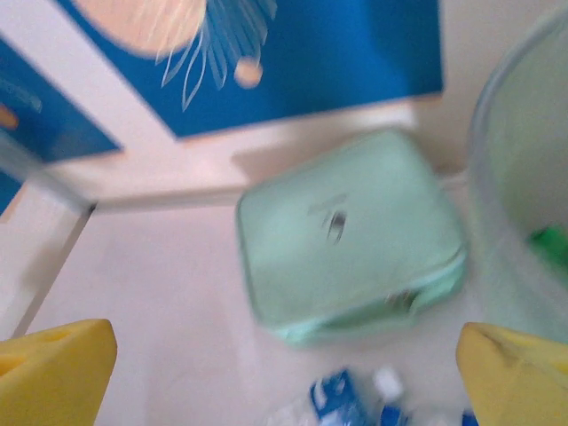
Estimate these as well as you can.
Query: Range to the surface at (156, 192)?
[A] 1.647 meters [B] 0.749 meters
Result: B
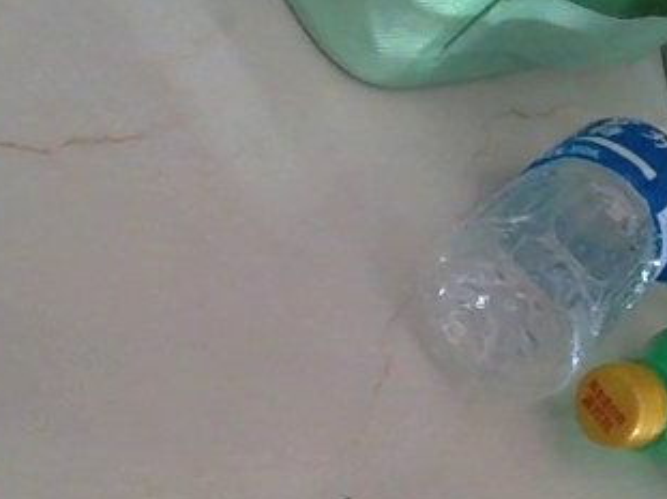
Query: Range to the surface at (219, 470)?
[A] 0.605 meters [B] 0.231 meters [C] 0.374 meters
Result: B
